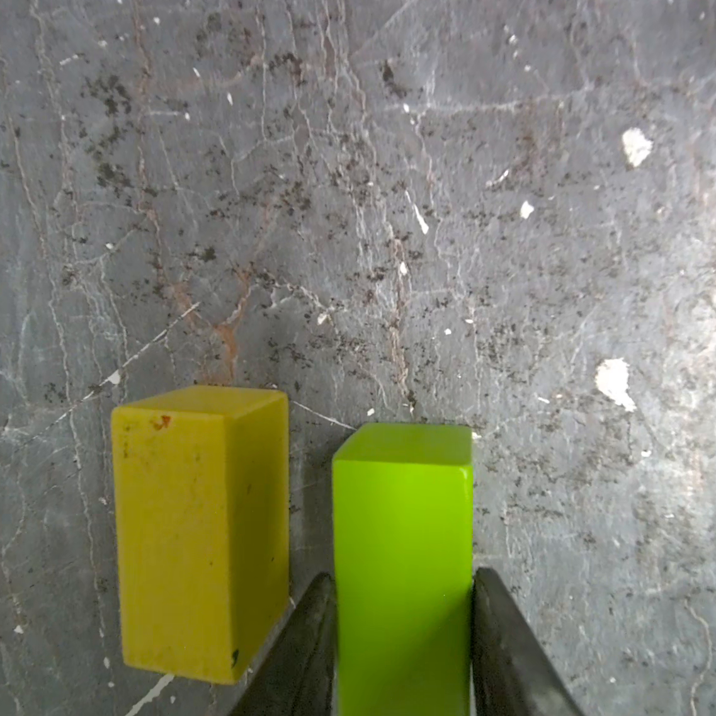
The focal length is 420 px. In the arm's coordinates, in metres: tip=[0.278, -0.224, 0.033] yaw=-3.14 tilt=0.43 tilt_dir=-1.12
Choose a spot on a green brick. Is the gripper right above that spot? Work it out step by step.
Green brick: at (402, 511)
Where the gripper would land: (403, 600)
Gap right in the picture: about 0.001 m
Gap up in the picture: about 0.024 m
Picture right, in the arm's axes = (cos(yaw), sin(yaw)) = (cos(-3.14), sin(-3.14)) = (-1.000, -0.002)
Picture up, in the arm's axes = (-sin(yaw), cos(yaw)) = (0.002, -1.000)
Move = gap right * picture right + gap up * picture up = 0.001 * (-1.000, -0.002) + 0.024 * (0.002, -1.000) = (-0.001, -0.024) m
Target = tip + move = (0.278, -0.224) + (-0.001, -0.024) = (0.277, -0.248) m
Length of the move = sqrt((-0.001)^2 + (-0.024)^2) = 0.024 m
Lined up (within 0.02 m)? 0.024 >= 0.02, so no
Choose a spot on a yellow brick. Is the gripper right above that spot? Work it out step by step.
Yellow brick: at (199, 531)
Where the gripper would land: (403, 600)
Gap right in the picture: about -0.043 m
Gap up in the picture: about 0.016 m
Picture right, in the arm's axes = (cos(yaw), sin(yaw)) = (cos(-3.14), sin(-3.14)) = (-1.000, -0.002)
Picture up, in the arm's axes = (-sin(yaw), cos(yaw)) = (0.002, -1.000)
Move = gap right * picture right + gap up * picture up = -0.043 * (-1.000, -0.002) + 0.016 * (0.002, -1.000) = (0.043, -0.016) m
Target = tip + move = (0.278, -0.224) + (0.043, -0.016) = (0.321, -0.240) m
Length of the move = sqrt(0.043^2 + (-0.016)^2) = 0.046 m
Lined up (within 0.02 m)? 0.046 >= 0.02, so no
